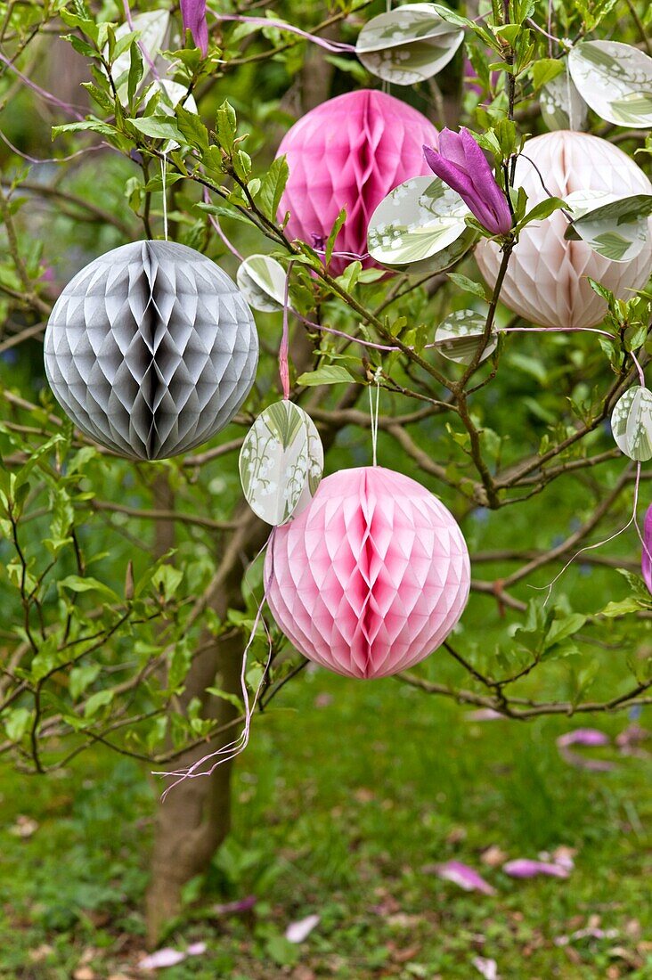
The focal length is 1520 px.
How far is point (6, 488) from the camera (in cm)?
94.5
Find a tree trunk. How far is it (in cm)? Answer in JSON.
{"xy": [202, 794], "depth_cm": 142.3}
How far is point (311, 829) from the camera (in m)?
1.691
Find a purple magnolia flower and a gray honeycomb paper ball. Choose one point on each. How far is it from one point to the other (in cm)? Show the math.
Purple magnolia flower: at (470, 178), depth ≈ 67.7 cm
Gray honeycomb paper ball: at (150, 349), depth ≈ 73.6 cm
Gap across the image ≈ 16.6 cm
Depth gap = 73.6 − 67.7 = 5.9 cm
Total distance = √(gap across the image² + depth gap²) = √(16.6² + 5.9²) = 17.6 cm
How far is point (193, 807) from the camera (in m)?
1.427
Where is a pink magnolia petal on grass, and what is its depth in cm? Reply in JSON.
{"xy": [169, 957], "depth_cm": 139.8}
